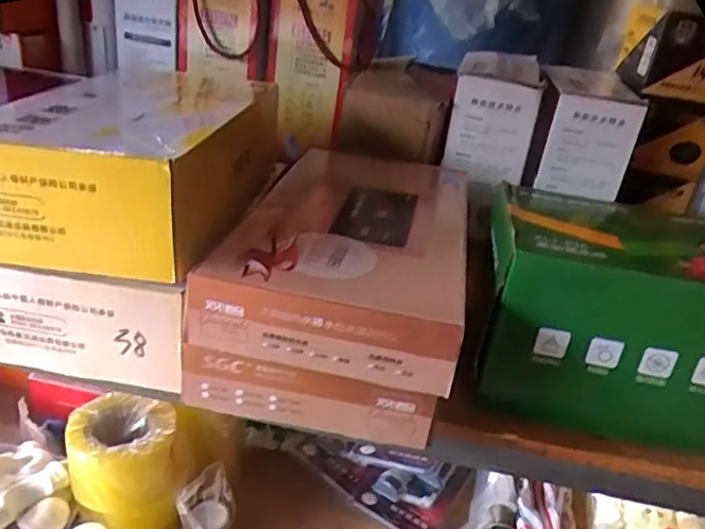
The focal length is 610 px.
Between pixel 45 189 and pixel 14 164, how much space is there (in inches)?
0.88

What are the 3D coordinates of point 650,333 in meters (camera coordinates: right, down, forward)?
(0.210, 0.048, 0.429)

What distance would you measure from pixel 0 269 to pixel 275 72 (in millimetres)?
452

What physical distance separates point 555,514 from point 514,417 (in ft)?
1.901

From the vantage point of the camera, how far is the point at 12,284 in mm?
420

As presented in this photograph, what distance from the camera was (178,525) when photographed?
0.819m

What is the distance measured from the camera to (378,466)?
98.9 cm

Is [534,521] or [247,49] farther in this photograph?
[534,521]

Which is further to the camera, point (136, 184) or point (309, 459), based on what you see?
point (309, 459)

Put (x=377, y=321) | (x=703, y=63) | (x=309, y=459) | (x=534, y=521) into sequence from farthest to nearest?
(x=309, y=459)
(x=534, y=521)
(x=703, y=63)
(x=377, y=321)

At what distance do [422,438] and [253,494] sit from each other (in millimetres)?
720

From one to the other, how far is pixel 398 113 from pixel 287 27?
0.178m

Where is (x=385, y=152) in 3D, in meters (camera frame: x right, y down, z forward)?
(0.040, -0.135, 0.734)

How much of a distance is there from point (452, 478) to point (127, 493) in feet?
1.712

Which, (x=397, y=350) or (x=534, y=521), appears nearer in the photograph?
(x=397, y=350)

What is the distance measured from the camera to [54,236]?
397 millimetres

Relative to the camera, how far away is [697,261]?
17.22 inches

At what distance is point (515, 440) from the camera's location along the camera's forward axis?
1.506 feet

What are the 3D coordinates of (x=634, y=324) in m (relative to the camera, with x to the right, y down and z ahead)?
(0.199, 0.042, 0.428)

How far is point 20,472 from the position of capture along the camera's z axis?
781 mm

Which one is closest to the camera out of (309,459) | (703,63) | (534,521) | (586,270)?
(586,270)

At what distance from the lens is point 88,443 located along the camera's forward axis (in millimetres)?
733

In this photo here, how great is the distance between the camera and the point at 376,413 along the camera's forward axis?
0.425 metres
